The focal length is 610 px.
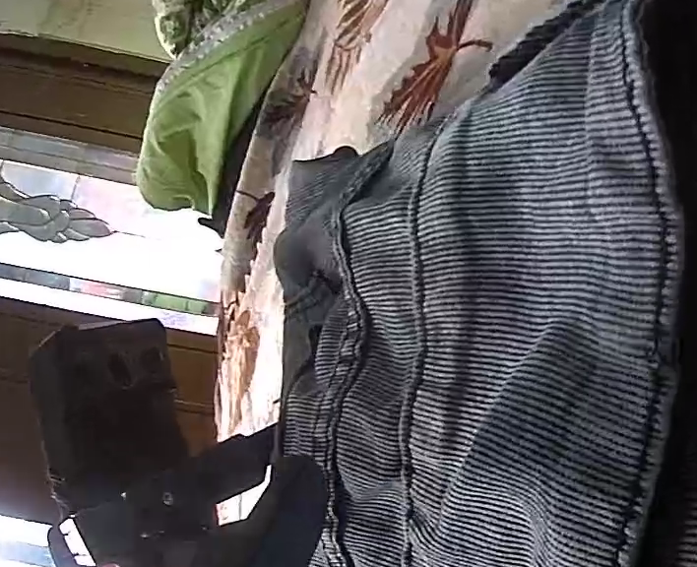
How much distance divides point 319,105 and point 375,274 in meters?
0.45

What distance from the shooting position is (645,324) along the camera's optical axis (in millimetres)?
79

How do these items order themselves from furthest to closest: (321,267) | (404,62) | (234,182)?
(234,182), (404,62), (321,267)

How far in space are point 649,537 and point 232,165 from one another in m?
0.75

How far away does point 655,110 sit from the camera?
3.05 inches

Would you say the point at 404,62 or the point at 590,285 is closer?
the point at 590,285

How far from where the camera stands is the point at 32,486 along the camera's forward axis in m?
0.99

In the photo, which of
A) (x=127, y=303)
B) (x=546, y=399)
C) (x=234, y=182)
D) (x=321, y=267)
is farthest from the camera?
(x=127, y=303)

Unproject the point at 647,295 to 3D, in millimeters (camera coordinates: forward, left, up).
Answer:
(79, -43, -2)

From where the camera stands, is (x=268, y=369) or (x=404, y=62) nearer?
(x=404, y=62)

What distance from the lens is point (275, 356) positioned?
504 millimetres

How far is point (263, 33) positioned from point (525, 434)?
65.4 cm

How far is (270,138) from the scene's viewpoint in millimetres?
702

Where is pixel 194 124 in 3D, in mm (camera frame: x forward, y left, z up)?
(762, 209, 205)

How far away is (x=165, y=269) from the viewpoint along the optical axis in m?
1.22

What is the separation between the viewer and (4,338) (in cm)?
105.0

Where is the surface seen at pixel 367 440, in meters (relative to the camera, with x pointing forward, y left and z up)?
(0.145, -0.004, -0.038)

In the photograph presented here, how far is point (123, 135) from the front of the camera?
124.7 centimetres

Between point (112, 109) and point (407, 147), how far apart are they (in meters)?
1.28

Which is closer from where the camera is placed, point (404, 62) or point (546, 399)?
point (546, 399)

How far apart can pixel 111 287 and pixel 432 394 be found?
1160mm

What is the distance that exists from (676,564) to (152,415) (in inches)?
10.56

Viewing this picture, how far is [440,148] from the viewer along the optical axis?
0.13 m
